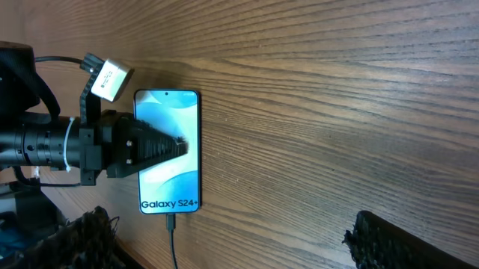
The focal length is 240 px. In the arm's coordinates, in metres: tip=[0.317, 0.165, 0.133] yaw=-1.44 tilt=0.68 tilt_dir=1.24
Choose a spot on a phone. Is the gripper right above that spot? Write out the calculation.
Phone: pixel (167, 107)
Where the gripper would land: (334, 155)
Error right in the image ≈ -0.186 m
Error up in the image ≈ 0.035 m
Image right, in the arm's axes = (cos(yaw), sin(yaw)) = (cos(-1.44), sin(-1.44)) = (0.130, -0.991)
Image up, in the arm's axes = (-sin(yaw), cos(yaw)) = (0.991, 0.130)
Move = error right × image right + error up × image up = -0.186 × (0.130, -0.991) + 0.035 × (0.991, 0.130) = (0.011, 0.189) m
Goal = tip + move = (0.317, 0.165) + (0.011, 0.189) = (0.328, 0.354) m
Distance to move = √(0.011² + 0.189²) = 0.189 m
Lined up (within 0.02 m)? 0.189 ≥ 0.02, so no
